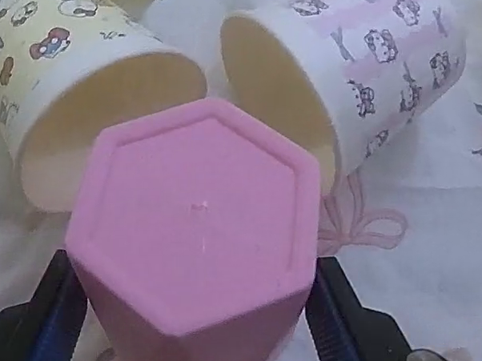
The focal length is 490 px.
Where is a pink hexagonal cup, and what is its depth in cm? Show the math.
Position in the image: (198, 207)
Edge pixels: (73, 214), (310, 286)
Size in pixels = sqrt((310 - 73)^2 + (286 - 214)^2) = 248 px
Physical size: about 4.7 cm
Depth = focal length * physical size / size in pixels = 490 * 4.7 / 248 = 9.3 cm
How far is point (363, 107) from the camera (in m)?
0.140
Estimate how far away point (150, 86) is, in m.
0.150
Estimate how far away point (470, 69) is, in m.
0.206
